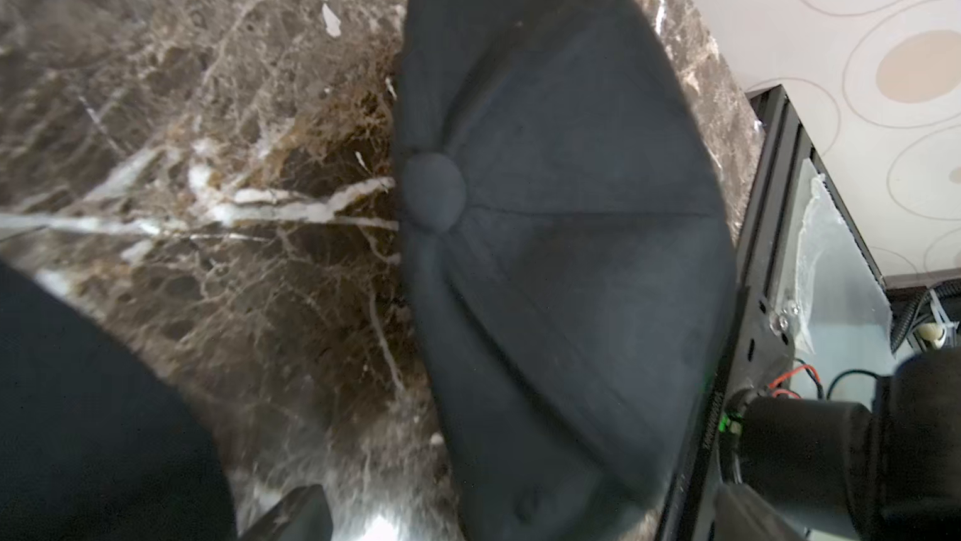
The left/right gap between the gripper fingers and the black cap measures 1.2 cm to the right.
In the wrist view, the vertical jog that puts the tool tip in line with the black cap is 4.5 cm up.
